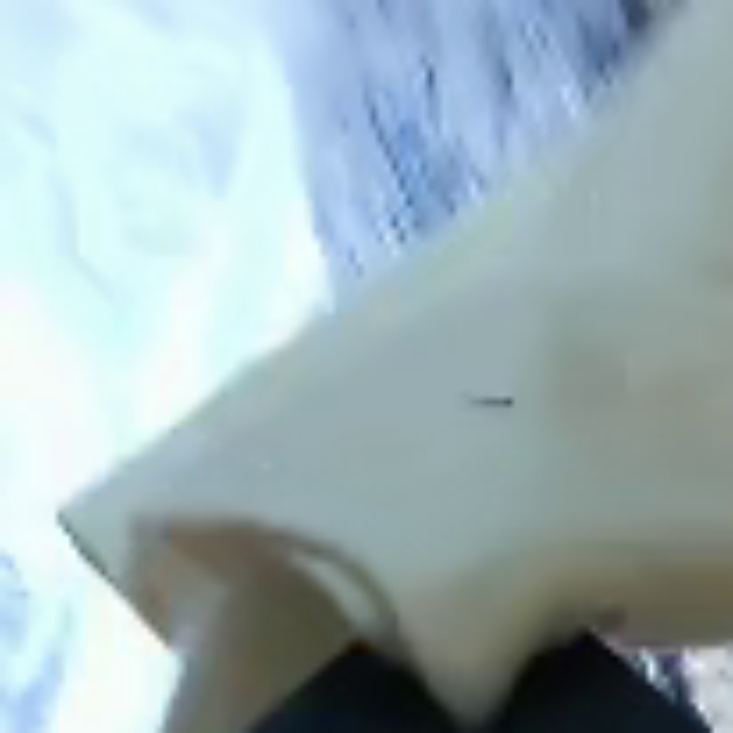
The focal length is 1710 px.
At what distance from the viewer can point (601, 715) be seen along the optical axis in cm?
12.5

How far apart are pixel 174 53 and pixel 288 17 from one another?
4.1cm

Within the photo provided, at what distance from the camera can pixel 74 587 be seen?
0.568m

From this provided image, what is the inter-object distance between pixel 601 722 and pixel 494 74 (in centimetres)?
49.0

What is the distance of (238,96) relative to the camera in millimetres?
591

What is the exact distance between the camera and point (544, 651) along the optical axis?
0.453 ft

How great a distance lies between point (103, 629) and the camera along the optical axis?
1.856ft

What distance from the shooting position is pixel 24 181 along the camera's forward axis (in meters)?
0.586

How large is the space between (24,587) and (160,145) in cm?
15.5

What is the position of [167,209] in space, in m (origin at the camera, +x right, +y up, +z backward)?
(-0.068, 0.053, -0.587)

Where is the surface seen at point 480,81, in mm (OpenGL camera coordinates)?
(40, 100, -595)

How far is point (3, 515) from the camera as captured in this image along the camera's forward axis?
57.6 centimetres

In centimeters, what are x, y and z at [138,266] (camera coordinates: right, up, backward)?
(-7.7, 3.4, -58.4)

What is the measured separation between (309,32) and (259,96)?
29 mm

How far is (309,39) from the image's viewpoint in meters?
0.594

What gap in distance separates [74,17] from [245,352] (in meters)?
0.130

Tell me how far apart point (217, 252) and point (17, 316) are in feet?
0.229

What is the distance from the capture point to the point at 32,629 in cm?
56.2
